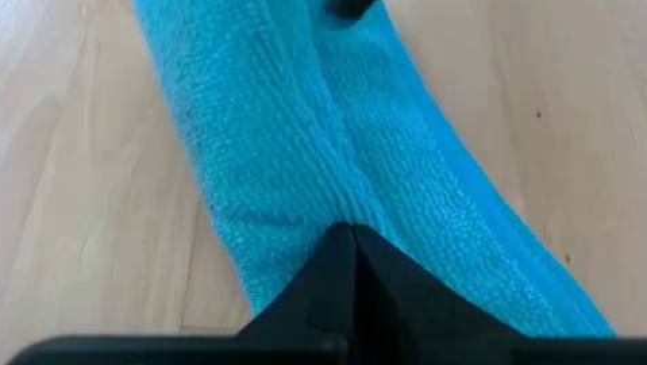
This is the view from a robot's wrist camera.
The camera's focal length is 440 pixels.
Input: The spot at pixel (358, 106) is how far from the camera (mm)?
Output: Roughly 123 mm
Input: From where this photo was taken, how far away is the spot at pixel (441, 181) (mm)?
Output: Roughly 114 mm
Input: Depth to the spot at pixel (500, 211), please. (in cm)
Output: Roughly 11.1 cm
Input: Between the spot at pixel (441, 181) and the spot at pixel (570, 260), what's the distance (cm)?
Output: Roughly 3.6 cm
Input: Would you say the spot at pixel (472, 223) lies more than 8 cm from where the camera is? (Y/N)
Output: Y
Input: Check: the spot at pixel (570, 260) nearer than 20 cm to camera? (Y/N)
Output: Y
